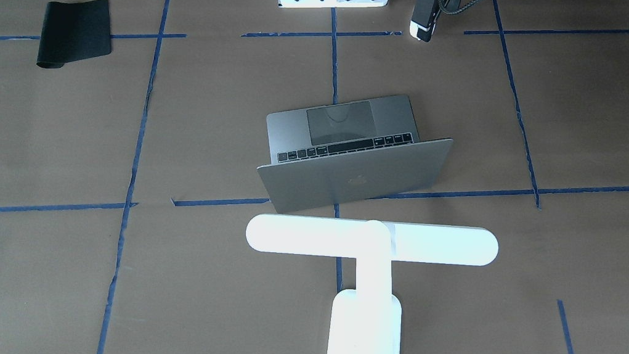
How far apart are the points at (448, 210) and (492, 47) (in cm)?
42.1
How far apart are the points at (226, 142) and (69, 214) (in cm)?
31.1
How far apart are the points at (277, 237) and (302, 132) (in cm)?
44.0
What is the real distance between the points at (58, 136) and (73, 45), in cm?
22.8
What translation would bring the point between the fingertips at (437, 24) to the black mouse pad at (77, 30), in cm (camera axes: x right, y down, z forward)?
-77.1, -7.1, 29.5
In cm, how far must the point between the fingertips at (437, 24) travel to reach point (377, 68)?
30.3
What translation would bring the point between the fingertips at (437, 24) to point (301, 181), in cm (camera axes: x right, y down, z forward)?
-21.7, 25.0, 1.3
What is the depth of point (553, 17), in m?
1.054
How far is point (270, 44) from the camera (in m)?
0.975
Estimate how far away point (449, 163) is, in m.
0.877
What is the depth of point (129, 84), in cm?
92.0
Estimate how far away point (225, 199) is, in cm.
82.1
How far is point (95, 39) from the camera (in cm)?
96.8
